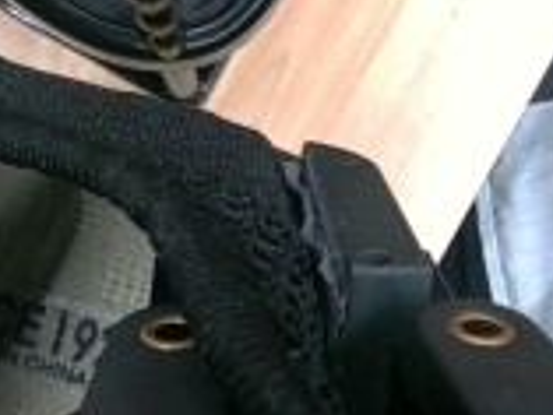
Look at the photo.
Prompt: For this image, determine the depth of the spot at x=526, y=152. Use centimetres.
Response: 48.5 centimetres

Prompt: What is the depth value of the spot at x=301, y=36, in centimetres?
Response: 41.5 centimetres

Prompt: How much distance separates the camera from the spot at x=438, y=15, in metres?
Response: 0.419 metres

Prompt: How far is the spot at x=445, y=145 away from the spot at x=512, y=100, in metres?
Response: 0.044 metres

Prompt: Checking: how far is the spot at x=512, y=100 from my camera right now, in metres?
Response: 0.420 metres

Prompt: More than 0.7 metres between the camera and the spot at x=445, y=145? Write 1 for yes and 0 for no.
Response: 0

